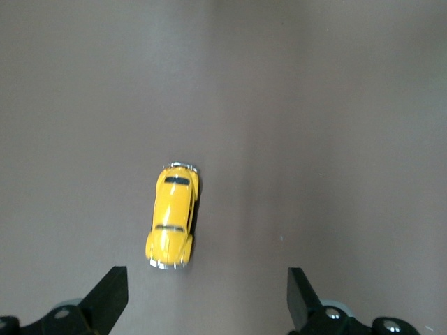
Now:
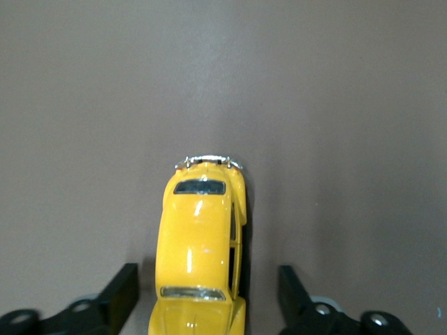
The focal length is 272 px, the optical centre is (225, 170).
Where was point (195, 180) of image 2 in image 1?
[174, 176]
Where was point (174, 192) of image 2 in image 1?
[164, 182]
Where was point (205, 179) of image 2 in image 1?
[181, 178]
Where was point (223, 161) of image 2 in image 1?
[188, 167]
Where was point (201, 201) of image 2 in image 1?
[179, 187]
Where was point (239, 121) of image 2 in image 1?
[199, 147]
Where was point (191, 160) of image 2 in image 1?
[171, 165]
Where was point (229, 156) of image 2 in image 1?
[192, 165]
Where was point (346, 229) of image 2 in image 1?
[244, 206]
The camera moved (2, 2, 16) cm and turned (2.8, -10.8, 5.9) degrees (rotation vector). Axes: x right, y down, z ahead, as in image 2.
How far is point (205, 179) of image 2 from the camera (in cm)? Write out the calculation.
Match in image 1: (181, 178)
Lens distortion: small
With the camera's turn undone = (181, 178) rotated by (-2.8, 10.8, -5.9) degrees = (234, 193)
Shift in x = 234 − 205 = 29 px
Pixels from centre = 234 − 225 = 9 px
Depth = (focal length × move right − pixels from centre × move ahead) / shift = (272 × 2 − 9 × 16) / 29 = (544 − 144) / 29 = 400 / 29 = 13.8 cm
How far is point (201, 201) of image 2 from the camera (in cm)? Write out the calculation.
Match in image 1: (179, 187)
Lens distortion: small
With the camera's turn undone = (179, 187) rotated by (-2.8, 10.8, -5.9) degrees = (233, 202)
Shift in x = 233 − 201 = 32 px
Pixels from centre = 233 − 225 = 8 px
Depth = (focal length × move right − pixels from centre × move ahead) / shift = (272 × 2 − 8 × 16) / 32 = (544 − 128) / 32 = 416 / 32 = 13.0 cm
